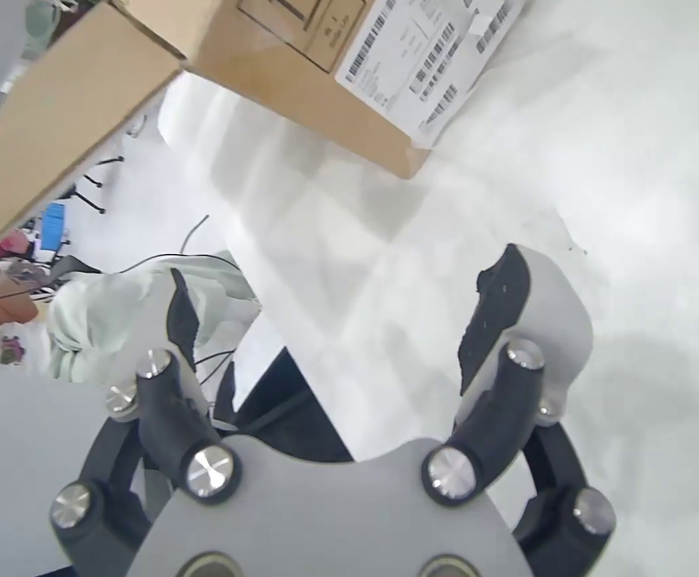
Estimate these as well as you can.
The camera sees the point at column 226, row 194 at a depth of 405mm.
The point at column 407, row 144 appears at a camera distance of 192mm.
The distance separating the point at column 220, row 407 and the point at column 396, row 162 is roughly 806mm.
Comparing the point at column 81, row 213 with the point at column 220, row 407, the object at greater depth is the point at column 81, row 213.
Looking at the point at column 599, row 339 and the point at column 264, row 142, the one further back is the point at column 264, row 142.
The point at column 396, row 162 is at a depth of 200mm.
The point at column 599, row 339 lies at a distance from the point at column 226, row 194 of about 410mm.
